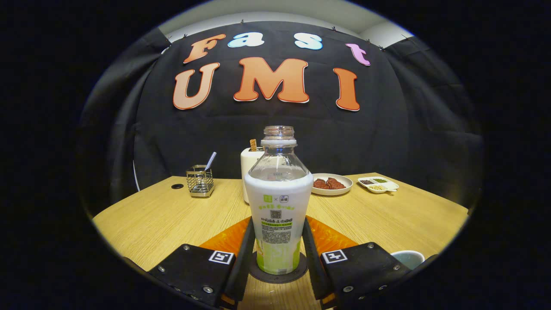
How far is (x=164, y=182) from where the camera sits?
17.74 inches

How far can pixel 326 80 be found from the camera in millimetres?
560

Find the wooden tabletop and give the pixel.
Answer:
(150, 223)

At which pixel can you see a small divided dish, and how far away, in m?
[379,185], 0.424 m

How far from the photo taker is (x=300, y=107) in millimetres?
568

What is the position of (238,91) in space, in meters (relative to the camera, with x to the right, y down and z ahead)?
(-0.178, -0.342, 0.527)

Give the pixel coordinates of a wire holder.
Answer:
[199,181]

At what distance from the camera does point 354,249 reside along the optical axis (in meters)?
0.065

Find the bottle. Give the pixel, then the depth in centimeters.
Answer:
(278,206), 9.9 centimeters

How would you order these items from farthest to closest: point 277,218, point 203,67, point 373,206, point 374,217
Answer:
point 203,67 > point 373,206 > point 374,217 > point 277,218

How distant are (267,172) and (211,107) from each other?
0.590 m

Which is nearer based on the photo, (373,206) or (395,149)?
(373,206)

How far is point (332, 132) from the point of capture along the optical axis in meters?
0.607

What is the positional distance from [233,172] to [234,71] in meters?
0.544

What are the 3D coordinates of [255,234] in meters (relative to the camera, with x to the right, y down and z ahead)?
(-0.023, 0.083, 0.121)

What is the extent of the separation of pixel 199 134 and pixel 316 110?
53.6cm

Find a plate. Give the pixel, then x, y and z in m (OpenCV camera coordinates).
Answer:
(331, 184), at (0.179, 0.094, 0.454)

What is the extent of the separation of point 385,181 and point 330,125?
374mm

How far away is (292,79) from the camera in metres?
0.539

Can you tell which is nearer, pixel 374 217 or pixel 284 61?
pixel 374 217

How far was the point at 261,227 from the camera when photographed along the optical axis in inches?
4.36

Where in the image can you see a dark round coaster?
[296,272]

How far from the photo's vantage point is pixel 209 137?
56.1 cm
